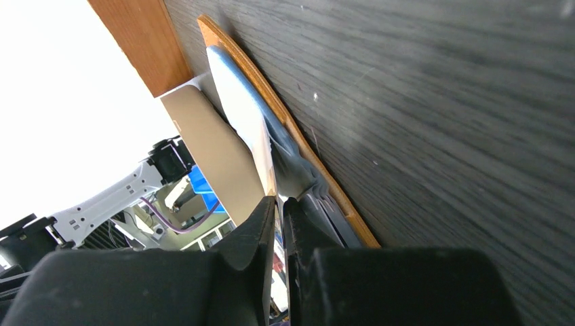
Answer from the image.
Tell me how far it is between point [145, 180] and point [548, 102]. (in millimetres) Answer: roughly 628 mm
Tell me how far it is between point [355, 312] and point [312, 66]. (in millimetres) Answer: roughly 64 mm
Tell me how far it is between point [237, 43] and point [523, 151]. (in millimetres) Answer: roughly 112 mm
Quick sanity check: point [237, 43] more than 60 mm out from the camera? Yes or no? Answer: yes
Determine whether point [355, 312] is positioned at a distance of less than 40 mm from the camera. Yes or no? Answer: yes
